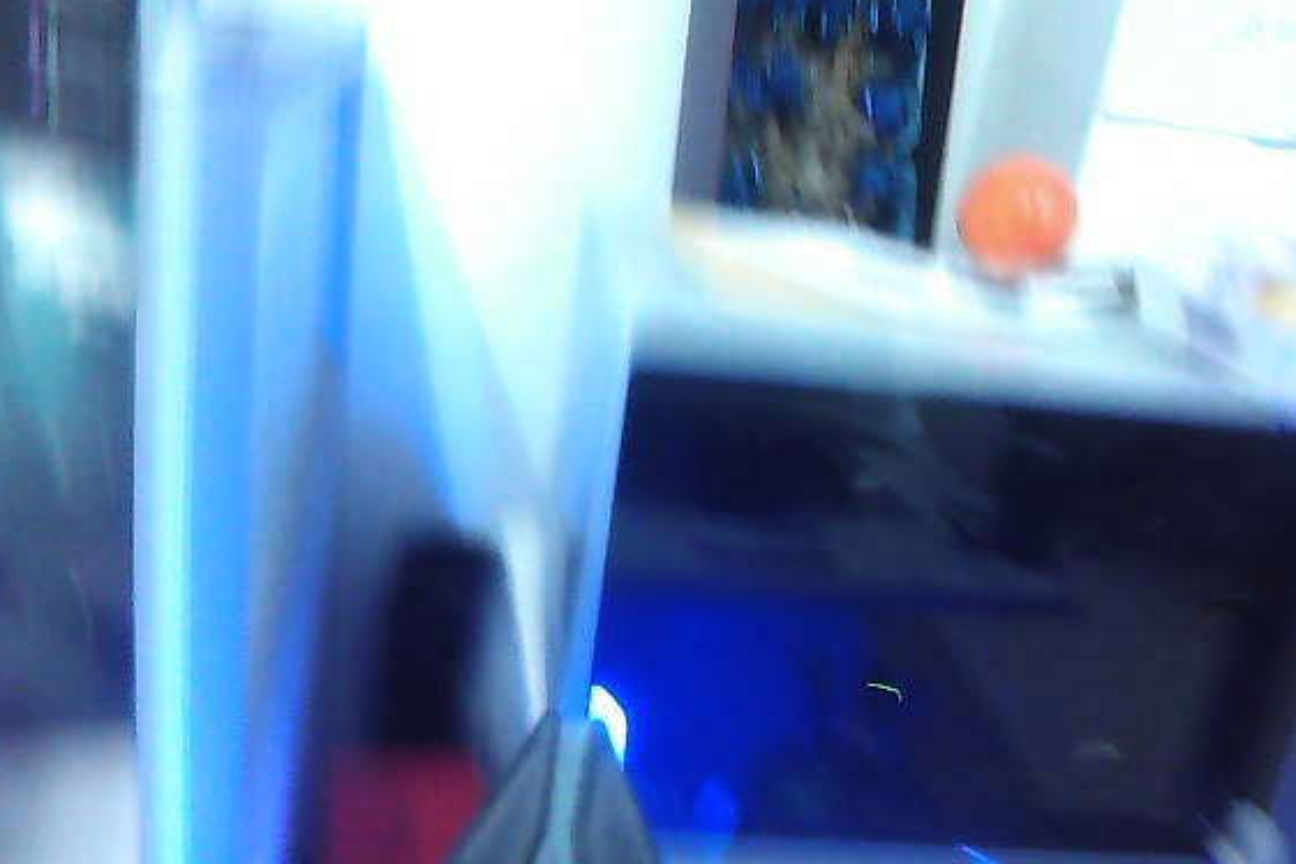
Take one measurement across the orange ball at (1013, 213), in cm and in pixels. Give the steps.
True size ≈ 7.1 cm
Edges: (966, 195), (1071, 237)
Apparent size = √((1071 - 966)² + (237 - 195)²) = 113 px
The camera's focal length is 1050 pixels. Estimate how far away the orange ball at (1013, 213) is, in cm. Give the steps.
Depth = focal length × true size / apparent size = 1050 × 7.1 / 113 = 66.0 cm
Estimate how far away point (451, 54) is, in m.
0.94
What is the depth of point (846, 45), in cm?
93.3
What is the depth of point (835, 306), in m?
0.49
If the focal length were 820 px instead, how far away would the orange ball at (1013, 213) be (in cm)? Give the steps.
Depth = focal length × true size / apparent size = 820 × 7.1 / 113 = 51.5 cm
